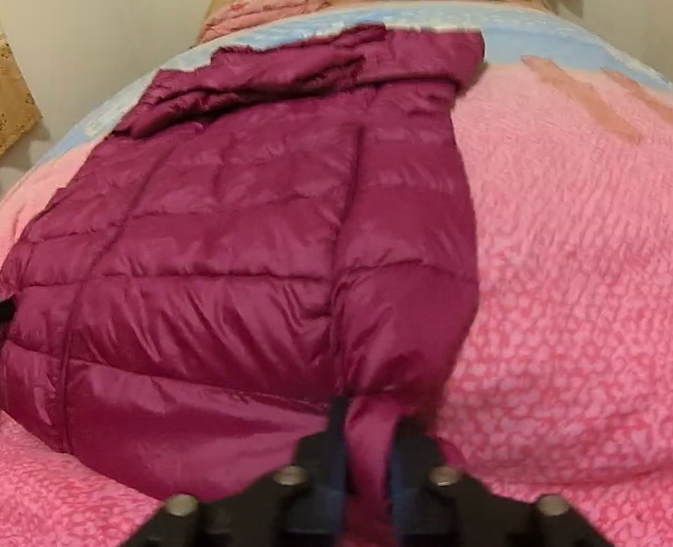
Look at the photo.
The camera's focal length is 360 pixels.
* **pixel [643, 201] depth (from camera) (cm):** 12.5
* **the jacket located at [235, 246] depth from viewpoint (cm):** 14.6
* **pixel [356, 293] distance to camera (cm):** 11.5
* **far object pixel [564, 488] vs pixel [433, 52]:** pixel [433, 52]
